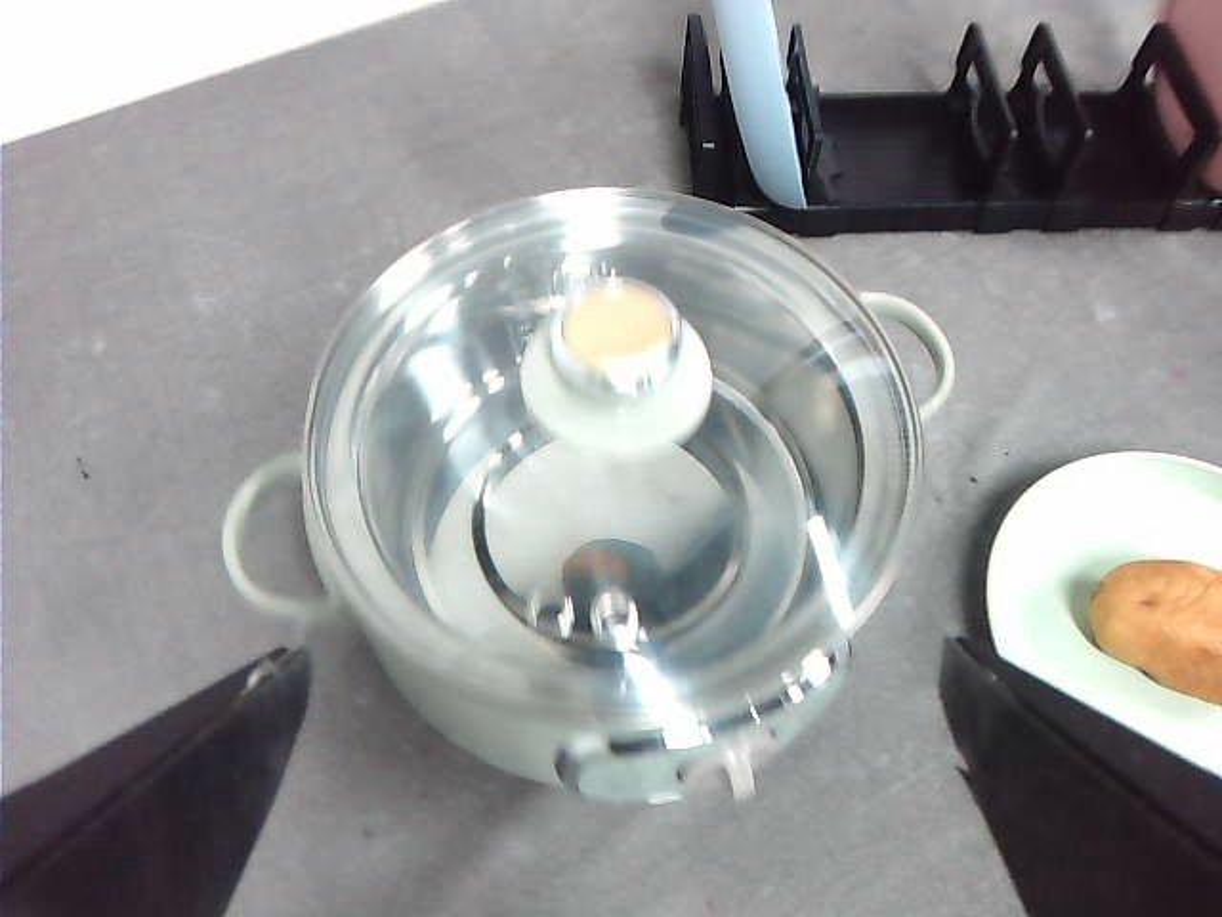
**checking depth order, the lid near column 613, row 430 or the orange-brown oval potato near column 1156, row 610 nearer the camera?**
The nearer one is the lid.

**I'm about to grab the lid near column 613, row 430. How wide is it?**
23.9 centimeters

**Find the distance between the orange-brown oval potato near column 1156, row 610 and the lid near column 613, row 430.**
My estimate is 28.7 centimeters.

